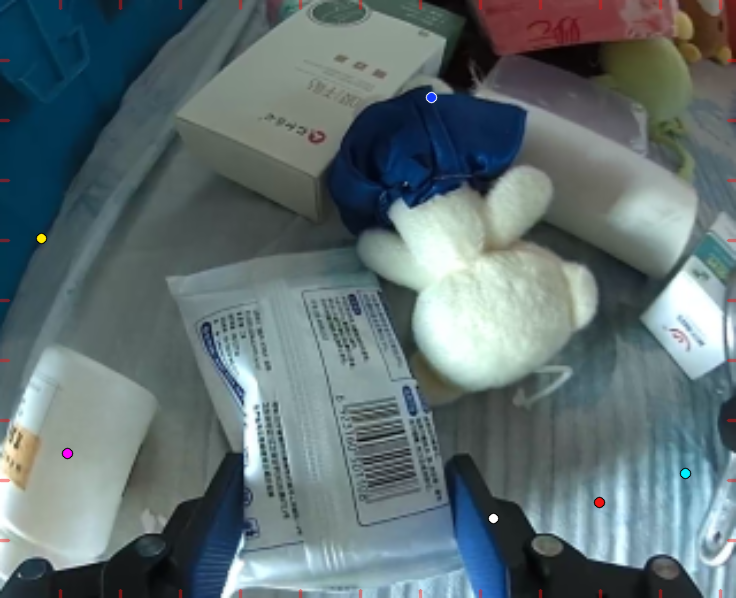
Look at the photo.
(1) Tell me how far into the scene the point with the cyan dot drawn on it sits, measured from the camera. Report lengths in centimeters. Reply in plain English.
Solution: The camera sees the point with the cyan dot drawn on it at a depth of 11.5 centimetres.
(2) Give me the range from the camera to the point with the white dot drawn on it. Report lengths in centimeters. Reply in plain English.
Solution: Looking through the camera, the point with the white dot drawn on it is about 8.0 centimetres away.
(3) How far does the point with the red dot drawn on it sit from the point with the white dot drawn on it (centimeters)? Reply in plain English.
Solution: The distance of the point with the white dot drawn on it from the point with the red dot drawn on it is about 6.4 centimetres.
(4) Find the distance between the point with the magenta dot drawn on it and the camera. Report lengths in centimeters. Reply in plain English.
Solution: The camera is separated from the point with the magenta dot drawn on it by 9.7 centimetres.
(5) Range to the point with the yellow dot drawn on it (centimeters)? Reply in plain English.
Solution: The point with the yellow dot drawn on it is at a depth of 19.0 centimetres.
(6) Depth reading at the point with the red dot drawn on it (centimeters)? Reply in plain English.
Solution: From the look of it, the point with the red dot drawn on it is 11.4 centimetres from the camera.
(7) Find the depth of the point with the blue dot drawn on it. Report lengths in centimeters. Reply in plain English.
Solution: Measured from the camera, the point with the blue dot drawn on it is 12.3 centimetres away.
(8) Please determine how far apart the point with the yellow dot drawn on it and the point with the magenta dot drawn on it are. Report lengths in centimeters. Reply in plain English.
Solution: Straight-line distance, the point with the yellow dot drawn on it to the point with the magenta dot drawn on it: 15.8 centimetres.
